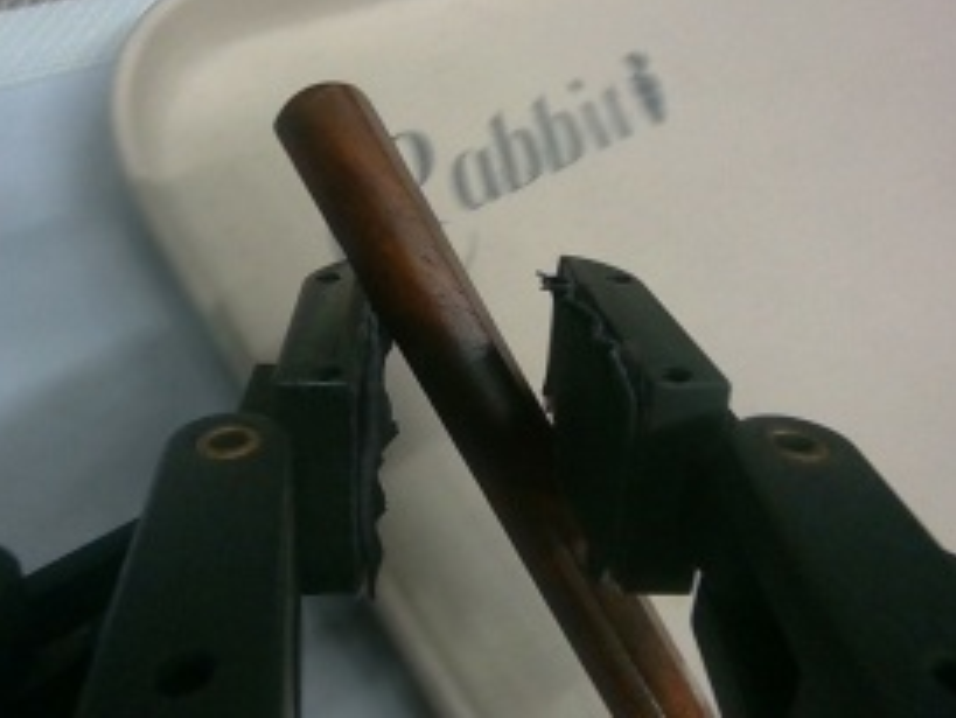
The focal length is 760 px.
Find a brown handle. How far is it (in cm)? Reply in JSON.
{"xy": [337, 141], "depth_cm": 8.9}
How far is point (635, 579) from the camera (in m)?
0.08
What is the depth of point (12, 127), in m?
0.12
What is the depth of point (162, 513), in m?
0.06
